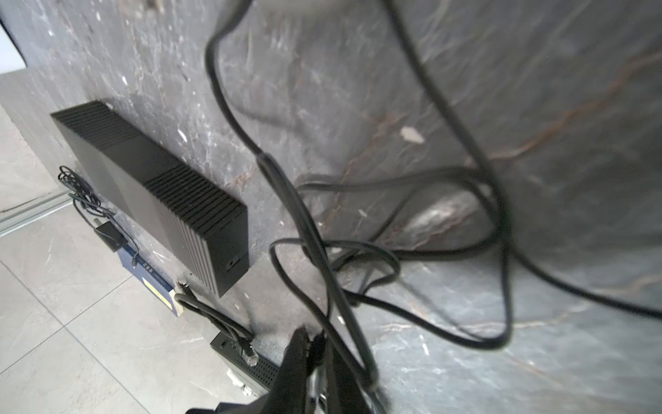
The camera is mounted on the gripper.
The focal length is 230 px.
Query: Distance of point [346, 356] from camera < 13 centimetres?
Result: Yes.
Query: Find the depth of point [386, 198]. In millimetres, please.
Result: About 77 millimetres.
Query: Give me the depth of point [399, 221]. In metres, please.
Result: About 0.079 metres.
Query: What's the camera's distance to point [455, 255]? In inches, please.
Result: About 2.9 inches.
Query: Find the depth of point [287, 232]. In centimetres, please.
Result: About 12.0 centimetres.
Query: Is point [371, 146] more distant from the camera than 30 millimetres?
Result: Yes.
